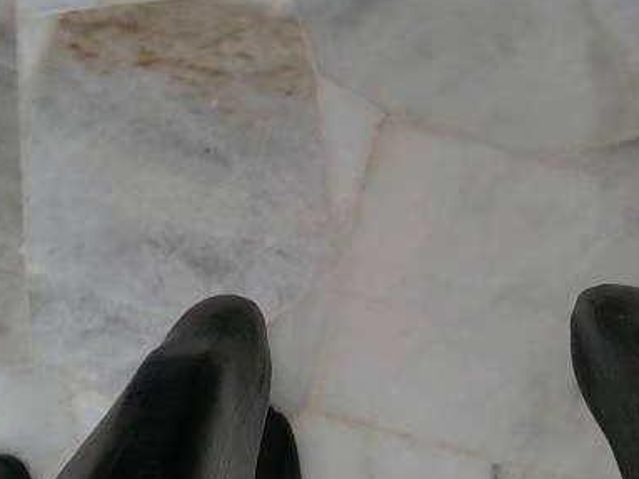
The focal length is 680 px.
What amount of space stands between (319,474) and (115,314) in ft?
0.862

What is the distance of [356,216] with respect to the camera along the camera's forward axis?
713 millimetres

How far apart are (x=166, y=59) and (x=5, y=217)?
0.786ft

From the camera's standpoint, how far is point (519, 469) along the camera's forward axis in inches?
25.74

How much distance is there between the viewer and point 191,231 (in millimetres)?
713

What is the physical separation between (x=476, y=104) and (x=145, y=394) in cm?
71.5

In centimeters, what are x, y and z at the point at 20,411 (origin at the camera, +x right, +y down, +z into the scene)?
(-29.8, 17.3, 67.8)

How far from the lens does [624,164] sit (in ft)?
2.379

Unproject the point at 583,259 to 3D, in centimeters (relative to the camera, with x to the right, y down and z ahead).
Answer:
(28.0, 2.2, 70.2)

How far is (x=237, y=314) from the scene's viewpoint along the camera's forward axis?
0.291 ft

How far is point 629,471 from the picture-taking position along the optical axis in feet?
0.280

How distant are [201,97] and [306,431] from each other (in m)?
0.372

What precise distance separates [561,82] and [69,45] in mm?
545

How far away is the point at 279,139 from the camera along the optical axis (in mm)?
733

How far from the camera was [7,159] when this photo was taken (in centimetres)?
73.3

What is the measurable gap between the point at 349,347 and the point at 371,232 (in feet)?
0.402

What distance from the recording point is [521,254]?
2.307 feet

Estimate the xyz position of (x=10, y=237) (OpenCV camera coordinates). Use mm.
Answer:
(-321, -1, 715)
